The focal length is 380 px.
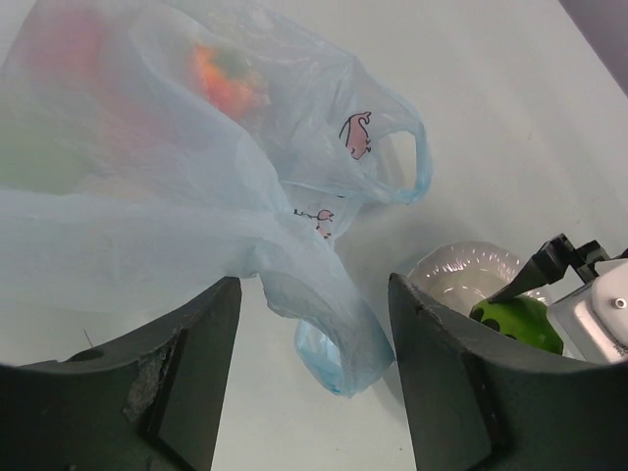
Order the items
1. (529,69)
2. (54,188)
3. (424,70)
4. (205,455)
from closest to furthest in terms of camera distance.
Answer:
(205,455), (54,188), (424,70), (529,69)

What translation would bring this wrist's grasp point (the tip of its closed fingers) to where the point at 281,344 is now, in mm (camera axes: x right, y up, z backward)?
(-35, -90, -213)

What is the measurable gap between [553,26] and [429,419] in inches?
30.72

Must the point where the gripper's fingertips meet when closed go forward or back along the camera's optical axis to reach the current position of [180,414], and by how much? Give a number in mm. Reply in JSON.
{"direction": "back", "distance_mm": 64}

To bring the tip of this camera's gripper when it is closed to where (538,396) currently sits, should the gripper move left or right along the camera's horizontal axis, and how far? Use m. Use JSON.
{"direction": "right", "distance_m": 0.031}

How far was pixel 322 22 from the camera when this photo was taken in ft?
1.661

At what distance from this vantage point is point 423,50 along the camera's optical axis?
0.542 metres

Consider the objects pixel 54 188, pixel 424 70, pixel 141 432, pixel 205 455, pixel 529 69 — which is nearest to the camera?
pixel 141 432

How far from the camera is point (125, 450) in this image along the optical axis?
6.5cm

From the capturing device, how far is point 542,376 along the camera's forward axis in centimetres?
4.9

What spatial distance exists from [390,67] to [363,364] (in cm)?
46.5

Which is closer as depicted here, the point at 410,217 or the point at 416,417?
the point at 416,417

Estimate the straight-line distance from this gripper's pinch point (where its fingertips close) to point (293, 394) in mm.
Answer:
245

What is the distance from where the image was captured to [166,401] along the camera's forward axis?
77 millimetres

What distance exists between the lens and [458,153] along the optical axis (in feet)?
1.644

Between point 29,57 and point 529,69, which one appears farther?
point 529,69

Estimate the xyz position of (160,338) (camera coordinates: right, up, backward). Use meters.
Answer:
(-0.036, -0.024, -0.085)

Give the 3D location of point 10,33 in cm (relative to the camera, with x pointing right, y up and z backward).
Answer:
(-31.4, 20.0, -38.3)

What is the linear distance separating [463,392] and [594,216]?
0.594m

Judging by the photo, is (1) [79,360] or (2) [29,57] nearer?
(1) [79,360]

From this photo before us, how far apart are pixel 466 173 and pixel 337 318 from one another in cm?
41.3

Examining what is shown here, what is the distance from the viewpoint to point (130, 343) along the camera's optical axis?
8.2 centimetres

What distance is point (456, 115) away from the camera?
52.1 cm

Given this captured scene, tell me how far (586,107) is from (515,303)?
458mm

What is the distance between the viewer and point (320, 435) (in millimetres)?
349

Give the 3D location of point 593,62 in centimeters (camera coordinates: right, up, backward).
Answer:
(47.0, 29.2, -65.3)

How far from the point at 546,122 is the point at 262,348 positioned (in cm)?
52.8
